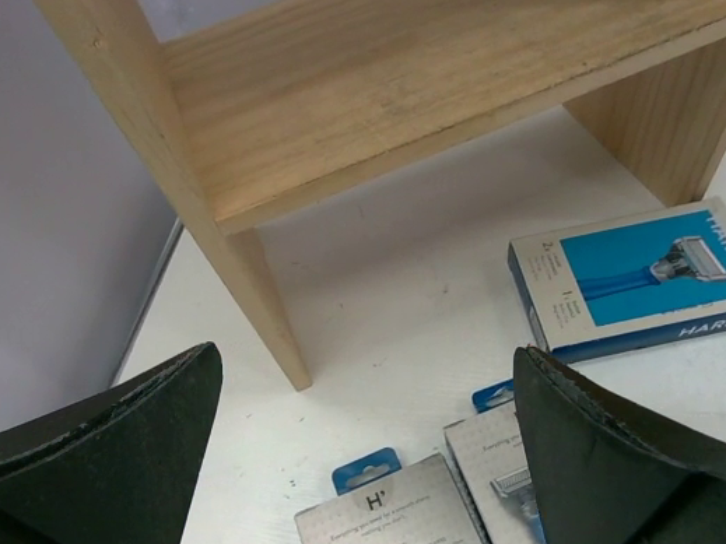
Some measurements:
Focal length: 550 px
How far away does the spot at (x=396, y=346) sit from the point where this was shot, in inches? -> 18.8
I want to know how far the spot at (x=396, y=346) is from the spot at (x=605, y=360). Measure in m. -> 0.172
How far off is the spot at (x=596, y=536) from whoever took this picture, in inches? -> 3.5
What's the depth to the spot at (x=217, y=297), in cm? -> 54.3
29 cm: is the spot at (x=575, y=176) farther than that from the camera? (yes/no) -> Yes.
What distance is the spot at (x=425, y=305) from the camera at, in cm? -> 49.6
